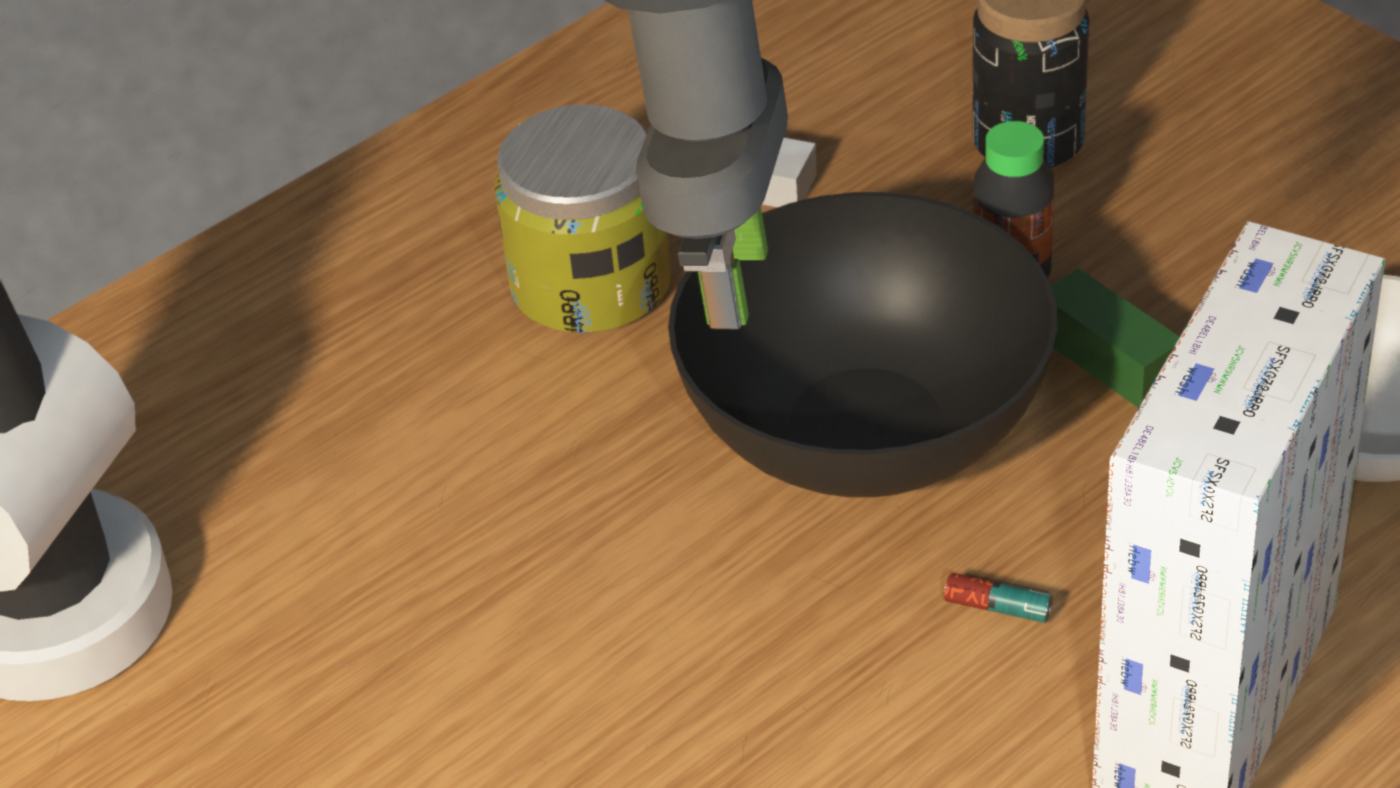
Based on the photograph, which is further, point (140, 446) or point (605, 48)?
point (605, 48)

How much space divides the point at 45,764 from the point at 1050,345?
0.519 meters

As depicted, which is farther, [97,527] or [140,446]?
[140,446]

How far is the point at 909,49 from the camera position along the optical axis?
1.633m

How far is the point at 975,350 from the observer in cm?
141.2

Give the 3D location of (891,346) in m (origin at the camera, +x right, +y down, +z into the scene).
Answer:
(0.101, -0.025, 1.435)

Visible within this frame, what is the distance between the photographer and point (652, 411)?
1424mm

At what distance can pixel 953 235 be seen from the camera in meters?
1.415

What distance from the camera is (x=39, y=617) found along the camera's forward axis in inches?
51.15

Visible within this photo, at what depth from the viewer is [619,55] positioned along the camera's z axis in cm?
164.8

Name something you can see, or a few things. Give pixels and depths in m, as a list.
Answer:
- bowl [871, 344]: 1.437 m
- jar [579, 220]: 1.414 m

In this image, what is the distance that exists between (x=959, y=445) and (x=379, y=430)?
31.9 centimetres

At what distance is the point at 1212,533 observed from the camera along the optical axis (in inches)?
42.18

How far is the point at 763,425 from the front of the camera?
1.399 meters

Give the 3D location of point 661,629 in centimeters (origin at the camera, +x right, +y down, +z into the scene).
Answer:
(-1.9, 11.3, 131.5)

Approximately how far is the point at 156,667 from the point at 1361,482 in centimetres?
59.8

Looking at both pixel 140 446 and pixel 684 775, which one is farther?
pixel 140 446

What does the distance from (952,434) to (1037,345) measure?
10.1 cm
